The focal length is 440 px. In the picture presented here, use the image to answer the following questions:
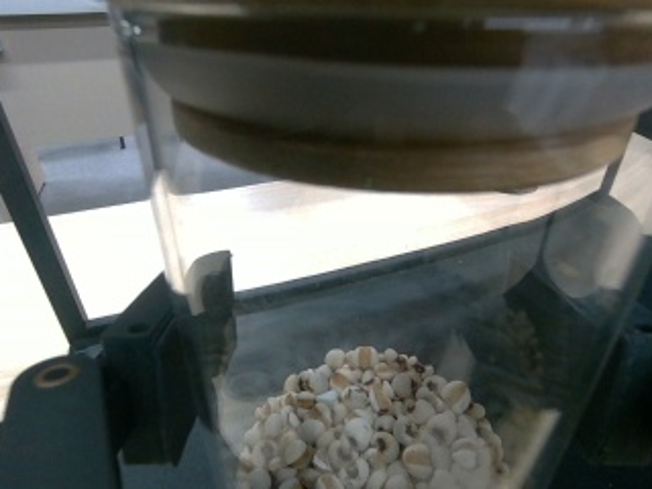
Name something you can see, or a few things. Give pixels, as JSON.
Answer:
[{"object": "jar", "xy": [388, 253]}]

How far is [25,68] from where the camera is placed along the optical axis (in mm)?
1344

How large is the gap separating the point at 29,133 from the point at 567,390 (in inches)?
68.35

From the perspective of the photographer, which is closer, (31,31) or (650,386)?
(650,386)

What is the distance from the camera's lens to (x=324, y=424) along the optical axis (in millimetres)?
75

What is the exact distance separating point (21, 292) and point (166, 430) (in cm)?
26.9

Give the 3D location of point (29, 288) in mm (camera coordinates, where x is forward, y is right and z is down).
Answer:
(287, -192, 28)

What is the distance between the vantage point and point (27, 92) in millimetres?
1378

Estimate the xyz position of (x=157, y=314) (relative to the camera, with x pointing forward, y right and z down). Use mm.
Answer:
(78, -29, 12)

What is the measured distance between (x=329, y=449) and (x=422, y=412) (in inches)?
0.67

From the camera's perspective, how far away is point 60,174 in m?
2.159

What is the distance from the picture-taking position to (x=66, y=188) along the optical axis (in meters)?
2.029

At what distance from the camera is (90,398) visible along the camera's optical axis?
0.200 feet

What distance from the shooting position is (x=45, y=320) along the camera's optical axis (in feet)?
0.854

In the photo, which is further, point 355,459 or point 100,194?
point 100,194

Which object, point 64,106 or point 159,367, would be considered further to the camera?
point 64,106

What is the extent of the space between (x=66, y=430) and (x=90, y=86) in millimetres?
1651

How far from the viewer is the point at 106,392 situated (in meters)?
0.069
